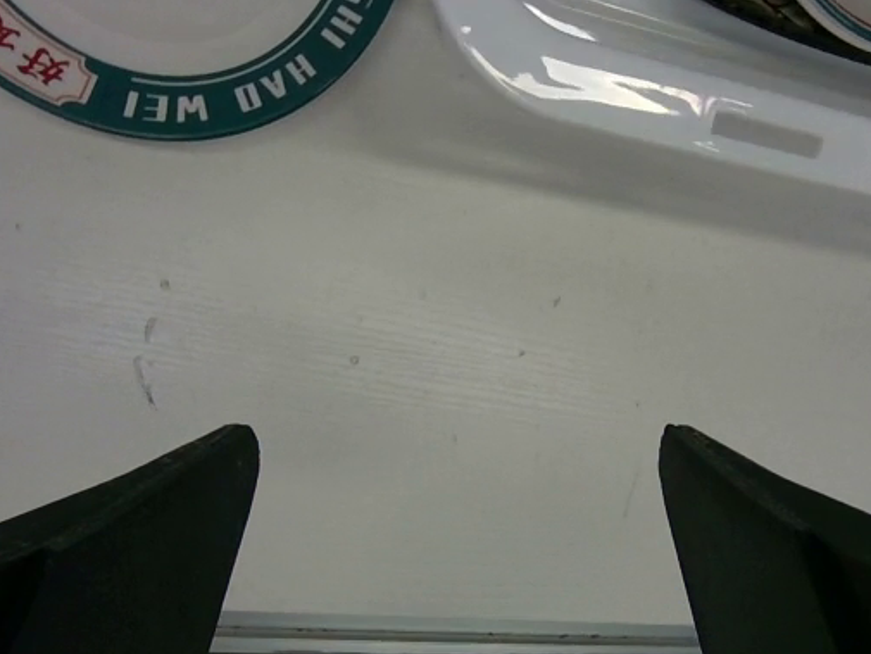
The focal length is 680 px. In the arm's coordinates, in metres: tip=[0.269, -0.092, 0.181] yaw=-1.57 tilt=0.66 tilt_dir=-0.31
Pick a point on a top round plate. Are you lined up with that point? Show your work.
Top round plate: at (169, 40)
Where the gripper would land, going straight down: (380, 298)
Offset right in the picture ≈ -0.081 m
Offset up in the picture ≈ 0.111 m
Picture right, in the arm's axes = (cos(yaw), sin(yaw)) = (cos(-1.57), sin(-1.57)) = (0.001, -1.000)
Picture up, in the arm's axes = (-sin(yaw), cos(yaw)) = (1.000, 0.001)
Move = offset right × picture right + offset up × picture up = -0.081 × (0.001, -1.000) + 0.111 × (1.000, 0.001) = (0.111, 0.081) m
Goal = tip + move = (0.269, -0.092) + (0.111, 0.081) = (0.380, -0.011) m
Length of the move = √(0.111² + 0.081²) = 0.137 m
Lined up (within 0.02 m)? 0.137 ≥ 0.02, so no
